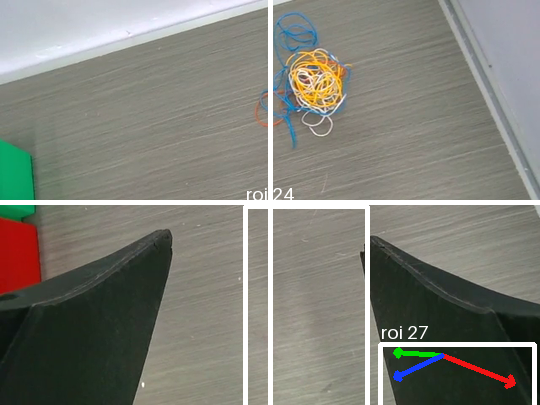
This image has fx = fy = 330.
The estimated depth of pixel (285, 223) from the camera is 431 mm.
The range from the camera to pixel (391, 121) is 451 mm.
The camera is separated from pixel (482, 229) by 397 mm.
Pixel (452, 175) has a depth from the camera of 420 mm.
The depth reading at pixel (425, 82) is 459 mm.
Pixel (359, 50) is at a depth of 488 mm.
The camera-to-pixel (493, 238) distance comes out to 393 mm.
